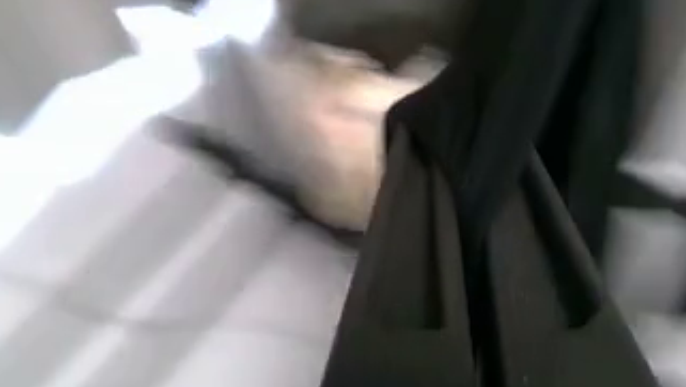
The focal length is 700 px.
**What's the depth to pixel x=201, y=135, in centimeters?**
It's roughly 127.1 centimeters from the lens.

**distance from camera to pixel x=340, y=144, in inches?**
The depth is 28.4 inches.

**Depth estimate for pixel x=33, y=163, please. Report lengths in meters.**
Roughly 1.262 meters from the viewpoint.

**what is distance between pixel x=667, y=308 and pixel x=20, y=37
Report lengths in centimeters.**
Looks like 105.8 centimeters.

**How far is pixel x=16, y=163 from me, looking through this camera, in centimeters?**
Maybe 126.2 centimeters.

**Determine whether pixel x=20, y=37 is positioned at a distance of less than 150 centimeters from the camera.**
Yes.

